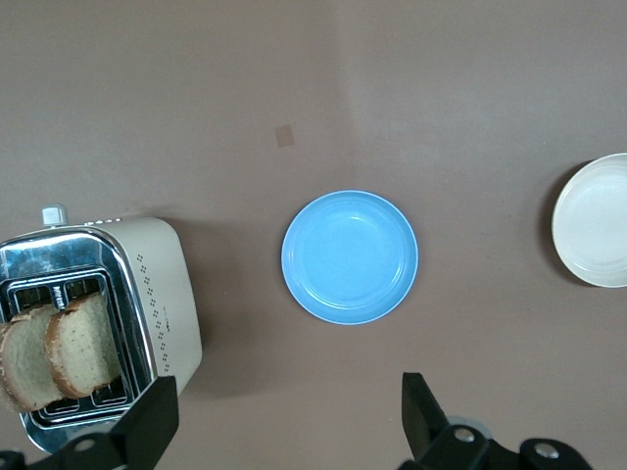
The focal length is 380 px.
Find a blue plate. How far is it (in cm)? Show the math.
Position in the image: (350, 257)
Edges: (281, 257), (418, 257)
Size in pixels = 418 - 281 = 137 px
Physical size ≈ 20.1 cm
Distance from the camera = focal length * physical size / size in pixels = 380 * 20.1 / 137 = 55.8 cm
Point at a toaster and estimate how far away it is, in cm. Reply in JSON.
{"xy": [162, 284], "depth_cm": 45.9}
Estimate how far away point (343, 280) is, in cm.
57.4
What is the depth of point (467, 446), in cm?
9.9
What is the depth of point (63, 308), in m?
0.39
